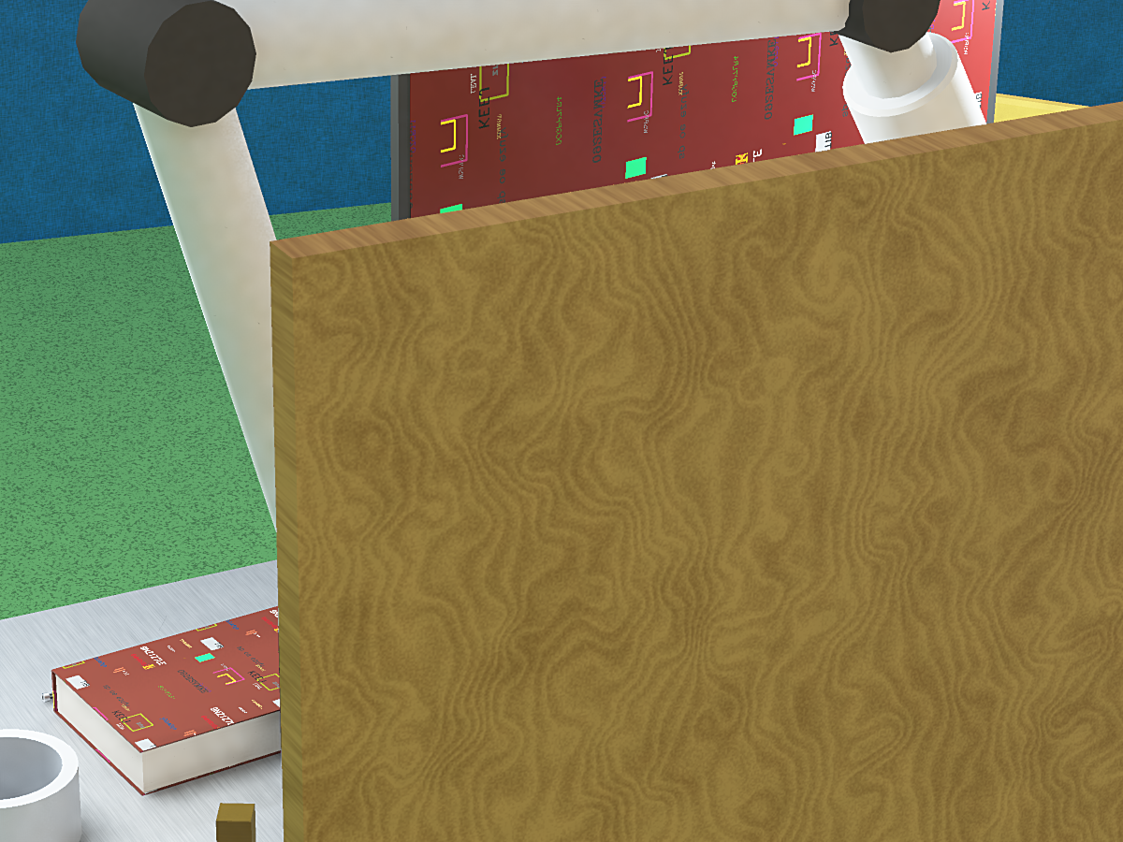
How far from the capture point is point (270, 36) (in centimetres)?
147.1

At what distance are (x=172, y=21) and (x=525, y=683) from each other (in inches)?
17.04

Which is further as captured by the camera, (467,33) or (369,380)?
(467,33)

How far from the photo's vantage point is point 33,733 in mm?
1805

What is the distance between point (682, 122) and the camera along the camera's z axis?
6.473 ft

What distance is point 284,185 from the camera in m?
5.205

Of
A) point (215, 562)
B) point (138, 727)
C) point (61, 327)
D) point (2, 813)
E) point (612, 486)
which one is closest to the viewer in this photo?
point (612, 486)

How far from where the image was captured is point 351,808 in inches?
45.06

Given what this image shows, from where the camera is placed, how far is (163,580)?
387.8 centimetres

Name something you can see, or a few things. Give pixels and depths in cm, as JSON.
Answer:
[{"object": "book", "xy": [179, 702], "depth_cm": 187.7}]

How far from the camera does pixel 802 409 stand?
1184 millimetres

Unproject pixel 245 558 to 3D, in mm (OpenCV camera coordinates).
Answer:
(-430, 188, 3941)

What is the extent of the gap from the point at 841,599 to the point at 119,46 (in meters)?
0.475

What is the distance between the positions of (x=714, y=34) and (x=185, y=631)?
640 mm

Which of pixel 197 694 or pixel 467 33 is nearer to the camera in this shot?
pixel 467 33

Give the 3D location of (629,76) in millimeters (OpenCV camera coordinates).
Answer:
(45, -229, 1927)

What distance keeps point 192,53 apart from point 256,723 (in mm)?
573

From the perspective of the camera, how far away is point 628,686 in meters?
1.192
